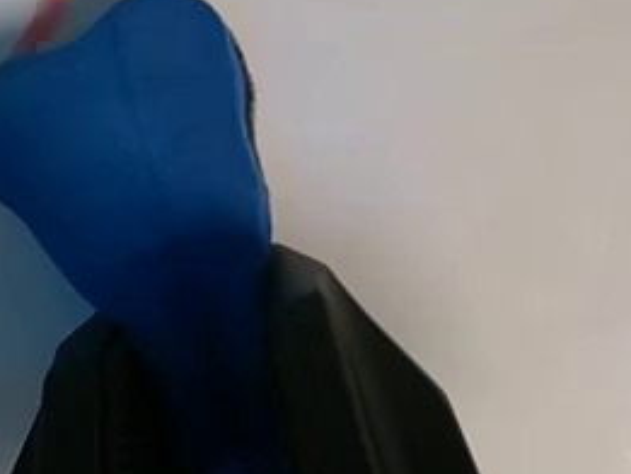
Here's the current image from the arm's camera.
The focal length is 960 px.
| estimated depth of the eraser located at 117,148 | 11 cm |
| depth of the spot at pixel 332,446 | 9 cm |
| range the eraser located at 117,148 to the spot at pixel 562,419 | 9 cm |
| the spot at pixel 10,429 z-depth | 15 cm |
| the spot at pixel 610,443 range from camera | 17 cm |
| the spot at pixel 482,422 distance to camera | 16 cm |
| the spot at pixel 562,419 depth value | 17 cm |
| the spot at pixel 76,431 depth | 10 cm |
